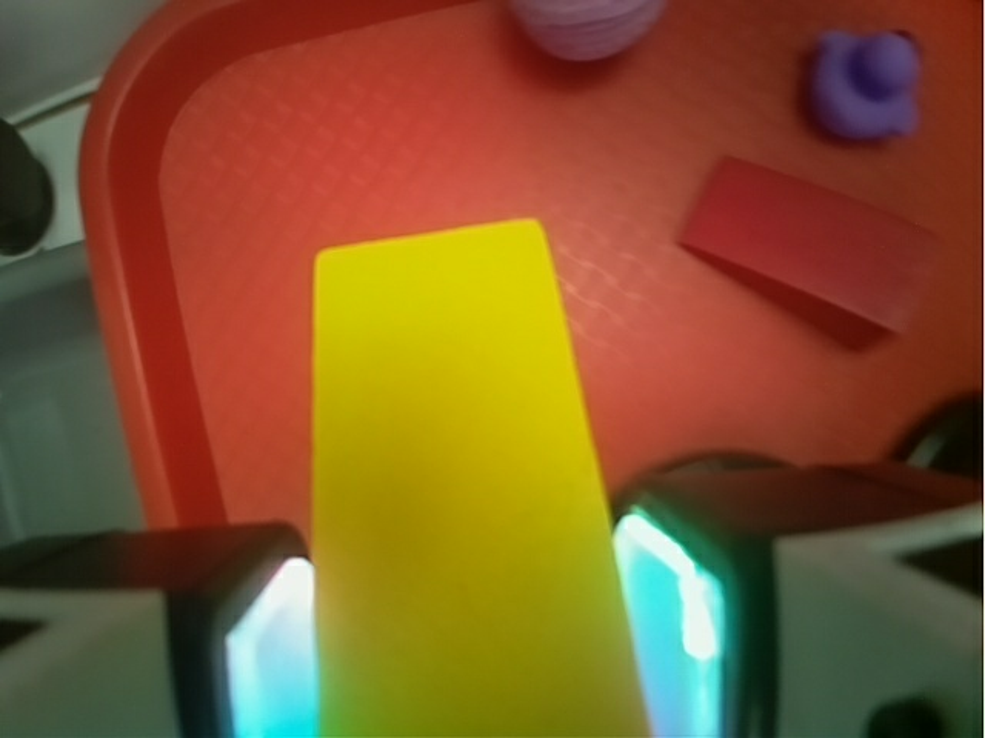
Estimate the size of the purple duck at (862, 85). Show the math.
Actual size ≈ 2.5 cm
Edge pixels: (811, 84), (913, 87)
Apparent size = √((913 - 811)² + (87 - 84)²) = 102 px
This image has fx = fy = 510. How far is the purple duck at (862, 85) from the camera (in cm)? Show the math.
Distance from the camera = focal length × actual size / apparent size = 510 × 2.5 / 102 = 12.5 cm
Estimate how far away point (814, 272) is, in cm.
12.4
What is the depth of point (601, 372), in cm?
14.1
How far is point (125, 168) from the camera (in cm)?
13.5
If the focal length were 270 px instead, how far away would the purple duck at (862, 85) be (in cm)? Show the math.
Distance from the camera = focal length × actual size / apparent size = 270 × 2.5 / 102 = 6.6 cm
